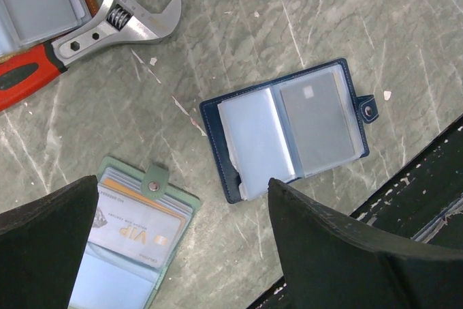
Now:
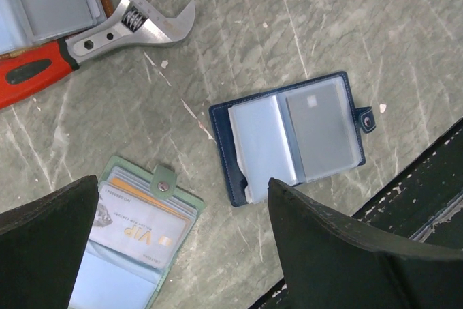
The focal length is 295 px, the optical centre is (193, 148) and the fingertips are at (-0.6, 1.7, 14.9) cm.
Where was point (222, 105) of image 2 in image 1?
[214, 100]
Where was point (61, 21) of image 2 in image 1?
[46, 23]
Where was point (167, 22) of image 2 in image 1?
[153, 18]
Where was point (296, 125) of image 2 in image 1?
[292, 118]
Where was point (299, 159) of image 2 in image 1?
[297, 154]
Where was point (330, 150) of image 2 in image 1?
[329, 143]
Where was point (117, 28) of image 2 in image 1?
[102, 27]
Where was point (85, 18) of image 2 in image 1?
[70, 19]
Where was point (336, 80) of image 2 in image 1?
[334, 68]
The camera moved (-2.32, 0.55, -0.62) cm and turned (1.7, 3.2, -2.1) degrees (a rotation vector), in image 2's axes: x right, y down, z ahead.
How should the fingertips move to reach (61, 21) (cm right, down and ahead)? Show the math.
Match in image 1: (46, 23)
Lens distortion: small
Corrected for the turn = (46, 23) rotated by (-1.7, -3.2, 2.1) degrees = (32, 24)
Shift in x = 32 - 61 = -29 px
Pixels from centre = 32 - 193 = -161 px
Depth = (focal length * move right - pixels from centre * move ahead) / shift = (295 * (-2.32) - (-161) * (-0.62)) / (-29) = (-684.4 - 99.82) / (-29) = -784.22 / (-29) = 27.0 cm
Right of the camera = (x - centre x) * depth / focal length = (61 - 193) * 27.0 / 295 = -12.1 cm
Down from the camera = (y - centre y) * depth / focal length = (21 - 148) * 27.0 / 295 = -11.6 cm
From the fingertips = (right, down, depth) - fingertips = (-12.1, -11.6, 27.0) - (-0.6, 1.7, 14.9) = (-11.5, -13.3, 12.1) cm
Between the fingers? no
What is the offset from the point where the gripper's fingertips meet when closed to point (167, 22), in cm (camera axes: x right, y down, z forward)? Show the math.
Match in image 1: (153, 18)
Lens distortion: small
Corrected for the turn = (153, 18) rotated by (-1.7, -3.2, 2.1) degrees = (141, 26)
Shift in x = 141 - 167 = -26 px
Pixels from centre = 141 - 193 = -52 px
Depth = (focal length * move right - pixels from centre * move ahead) / shift = (295 * (-2.32) - (-52) * (-0.62)) / (-26) = (-684.4 - 32.24) / (-26) = -716.64 / (-26) = 27.6 cm
Right of the camera = (x - centre x) * depth / focal length = (167 - 193) * 27.6 / 295 = -2.4 cm
Down from the camera = (y - centre y) * depth / focal length = (22 - 148) * 27.6 / 295 = -11.8 cm
From the fingertips = (right, down, depth) - fingertips = (-2.4, -11.8, 27.6) - (-0.6, 1.7, 14.9) = (-1.8, -13.5, 12.7) cm
Between the fingers? no
